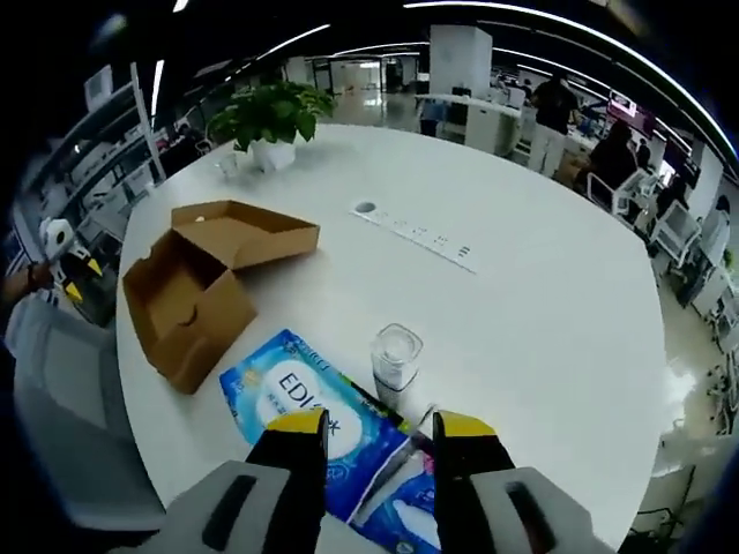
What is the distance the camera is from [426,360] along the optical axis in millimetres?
269

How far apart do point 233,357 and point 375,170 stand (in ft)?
1.827

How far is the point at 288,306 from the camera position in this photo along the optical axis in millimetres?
324

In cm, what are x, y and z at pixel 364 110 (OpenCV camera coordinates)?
(-32.6, -405.3, 413.4)

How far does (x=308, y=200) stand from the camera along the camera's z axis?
1.658 ft

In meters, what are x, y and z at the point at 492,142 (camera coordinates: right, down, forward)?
(1.330, -1.829, 2.228)

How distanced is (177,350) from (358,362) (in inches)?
8.45

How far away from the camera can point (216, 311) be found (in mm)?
239

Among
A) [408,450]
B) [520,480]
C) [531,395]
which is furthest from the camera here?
[531,395]

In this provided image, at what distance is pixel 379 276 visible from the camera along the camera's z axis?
351 millimetres

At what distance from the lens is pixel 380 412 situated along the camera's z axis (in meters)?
0.201

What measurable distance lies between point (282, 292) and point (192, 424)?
0.765 ft

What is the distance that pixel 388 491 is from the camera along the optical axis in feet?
0.489

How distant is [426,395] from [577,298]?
1.010ft

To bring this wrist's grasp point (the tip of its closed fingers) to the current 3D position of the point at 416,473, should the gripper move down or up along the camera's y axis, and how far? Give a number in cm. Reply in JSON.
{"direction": "down", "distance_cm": 8.6}

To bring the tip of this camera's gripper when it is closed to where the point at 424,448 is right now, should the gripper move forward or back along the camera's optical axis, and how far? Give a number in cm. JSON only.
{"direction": "forward", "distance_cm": 4.7}

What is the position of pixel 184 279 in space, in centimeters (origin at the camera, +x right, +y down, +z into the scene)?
(-38.3, -3.5, 36.7)

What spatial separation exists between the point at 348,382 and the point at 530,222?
0.484 m

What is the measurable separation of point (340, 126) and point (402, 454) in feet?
4.370

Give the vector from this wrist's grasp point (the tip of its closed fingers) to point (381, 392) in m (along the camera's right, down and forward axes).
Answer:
(-0.009, 0.026, 0.071)

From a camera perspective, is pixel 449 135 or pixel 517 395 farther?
pixel 449 135

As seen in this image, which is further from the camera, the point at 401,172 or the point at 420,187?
the point at 401,172

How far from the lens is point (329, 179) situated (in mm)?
568

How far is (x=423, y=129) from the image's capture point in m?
3.136

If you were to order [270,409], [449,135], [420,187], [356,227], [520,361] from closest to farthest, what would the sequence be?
[270,409] < [520,361] < [356,227] < [420,187] < [449,135]

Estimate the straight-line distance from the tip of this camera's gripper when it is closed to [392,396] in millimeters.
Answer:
72

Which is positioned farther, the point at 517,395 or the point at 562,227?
the point at 562,227
